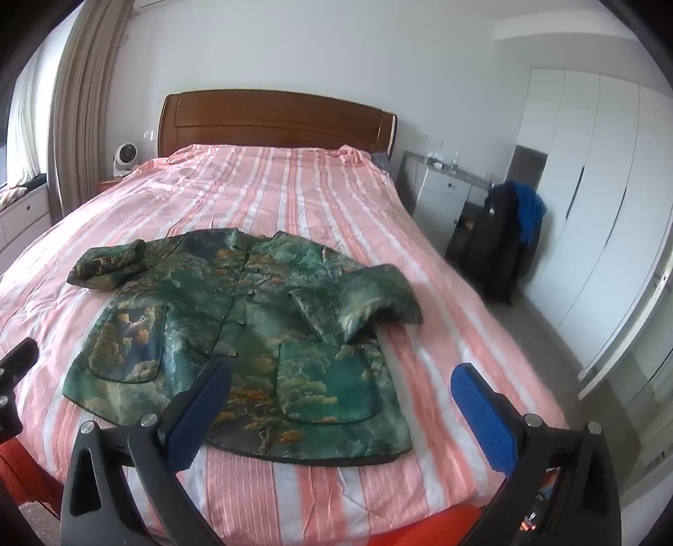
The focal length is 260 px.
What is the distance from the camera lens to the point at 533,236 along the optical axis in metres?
1.37

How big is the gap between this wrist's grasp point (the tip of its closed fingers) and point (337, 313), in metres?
0.25

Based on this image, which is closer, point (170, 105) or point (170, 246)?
point (170, 246)

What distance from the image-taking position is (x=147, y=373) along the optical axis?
229 millimetres

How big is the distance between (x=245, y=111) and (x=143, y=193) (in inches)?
40.05

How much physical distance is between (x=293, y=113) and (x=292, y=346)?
1.71m

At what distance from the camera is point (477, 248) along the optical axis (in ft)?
5.10

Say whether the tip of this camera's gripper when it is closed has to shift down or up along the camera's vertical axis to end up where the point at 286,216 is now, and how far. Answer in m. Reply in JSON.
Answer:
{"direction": "up", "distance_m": 0.251}

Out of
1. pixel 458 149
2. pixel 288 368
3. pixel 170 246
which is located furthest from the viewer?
pixel 458 149

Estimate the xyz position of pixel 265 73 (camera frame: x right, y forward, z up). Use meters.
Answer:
(-0.538, 1.321, 1.513)

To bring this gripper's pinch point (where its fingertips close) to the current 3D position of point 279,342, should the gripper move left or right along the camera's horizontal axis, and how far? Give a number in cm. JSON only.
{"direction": "left", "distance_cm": 7.6}

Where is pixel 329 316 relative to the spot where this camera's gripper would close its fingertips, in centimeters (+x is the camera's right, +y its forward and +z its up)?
(-1.8, 23.8, -0.6)

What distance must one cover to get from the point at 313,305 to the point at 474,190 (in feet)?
5.89

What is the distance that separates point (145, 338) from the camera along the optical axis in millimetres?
266

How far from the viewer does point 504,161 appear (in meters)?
1.83

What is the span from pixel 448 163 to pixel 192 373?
7.293 feet

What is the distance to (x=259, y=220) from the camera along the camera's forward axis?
2.301 ft

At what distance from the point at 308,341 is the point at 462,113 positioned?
7.296 ft

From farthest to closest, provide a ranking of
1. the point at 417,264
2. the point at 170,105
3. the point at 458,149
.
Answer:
1. the point at 458,149
2. the point at 170,105
3. the point at 417,264

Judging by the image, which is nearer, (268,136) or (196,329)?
(196,329)

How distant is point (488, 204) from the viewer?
1.48 m

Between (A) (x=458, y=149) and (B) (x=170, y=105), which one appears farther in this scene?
(A) (x=458, y=149)

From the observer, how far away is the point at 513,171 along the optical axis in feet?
6.04

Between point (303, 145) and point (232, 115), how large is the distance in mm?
551

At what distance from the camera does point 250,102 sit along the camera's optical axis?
1344 mm

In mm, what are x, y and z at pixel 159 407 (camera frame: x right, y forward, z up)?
(-192, 204, -128)

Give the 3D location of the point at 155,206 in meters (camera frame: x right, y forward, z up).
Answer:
(-0.646, 0.702, 0.282)
